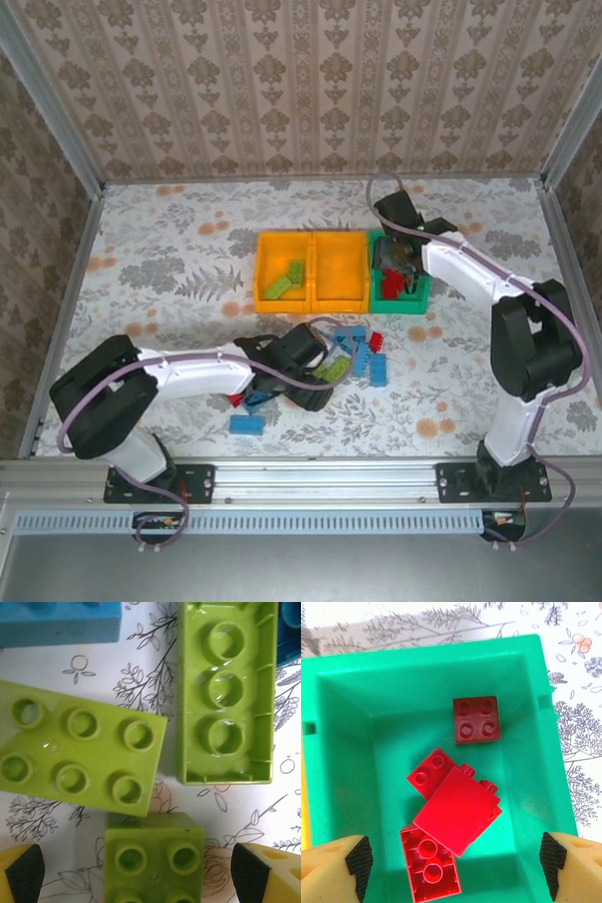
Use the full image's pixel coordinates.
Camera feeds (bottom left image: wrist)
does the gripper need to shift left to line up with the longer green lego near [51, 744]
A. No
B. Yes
B
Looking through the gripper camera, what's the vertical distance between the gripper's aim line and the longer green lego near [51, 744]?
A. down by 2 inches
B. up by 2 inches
B
